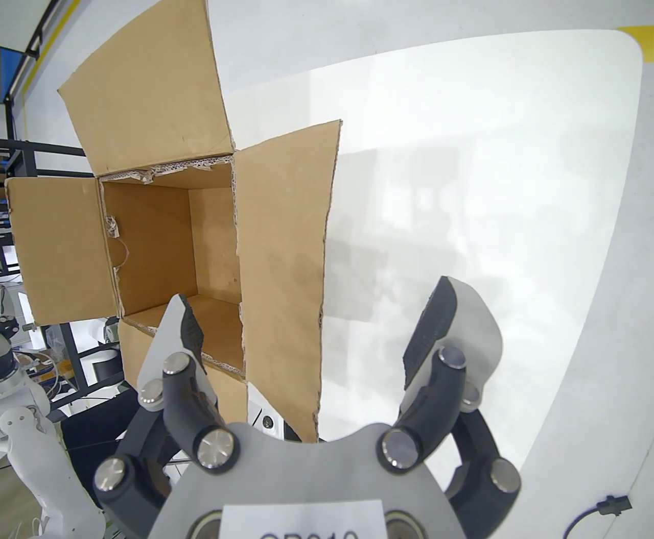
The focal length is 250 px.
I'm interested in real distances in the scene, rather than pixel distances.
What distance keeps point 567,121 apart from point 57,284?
686mm

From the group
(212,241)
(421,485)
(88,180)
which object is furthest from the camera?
(212,241)

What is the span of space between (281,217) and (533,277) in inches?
10.64

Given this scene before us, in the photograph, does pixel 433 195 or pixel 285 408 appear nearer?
pixel 285 408

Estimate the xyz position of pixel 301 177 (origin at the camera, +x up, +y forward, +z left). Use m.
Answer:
(0.056, 0.152, 0.012)

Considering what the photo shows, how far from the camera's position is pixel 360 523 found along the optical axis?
4.7cm

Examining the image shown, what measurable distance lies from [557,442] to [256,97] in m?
0.619

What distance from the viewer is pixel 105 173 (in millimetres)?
331

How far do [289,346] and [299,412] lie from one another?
0.172 feet

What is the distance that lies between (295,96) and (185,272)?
38.4 cm

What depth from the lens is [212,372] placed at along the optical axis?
0.291 meters

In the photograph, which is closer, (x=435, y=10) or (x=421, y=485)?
(x=421, y=485)

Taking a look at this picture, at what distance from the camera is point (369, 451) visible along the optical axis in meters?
0.058

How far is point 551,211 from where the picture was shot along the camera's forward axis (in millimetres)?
234

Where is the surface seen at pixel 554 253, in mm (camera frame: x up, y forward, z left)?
(16, 239, -240)

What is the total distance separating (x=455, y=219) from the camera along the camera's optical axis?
0.279m

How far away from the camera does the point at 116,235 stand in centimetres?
38.6

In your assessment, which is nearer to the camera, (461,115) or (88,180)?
(461,115)

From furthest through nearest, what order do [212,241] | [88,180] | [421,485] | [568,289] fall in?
1. [212,241]
2. [88,180]
3. [568,289]
4. [421,485]

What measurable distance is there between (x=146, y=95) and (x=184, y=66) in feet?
0.215

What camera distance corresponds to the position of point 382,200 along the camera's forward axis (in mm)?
315

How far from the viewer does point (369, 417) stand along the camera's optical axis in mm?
394

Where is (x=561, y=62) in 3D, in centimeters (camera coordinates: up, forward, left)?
(19.8, 20.4, -23.1)
